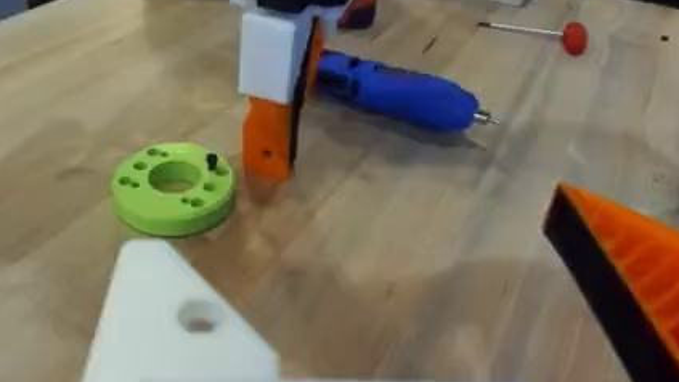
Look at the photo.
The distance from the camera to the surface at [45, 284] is 348 millimetres.
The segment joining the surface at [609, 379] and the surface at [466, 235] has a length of 127 millimetres.
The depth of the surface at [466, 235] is 436 millimetres.
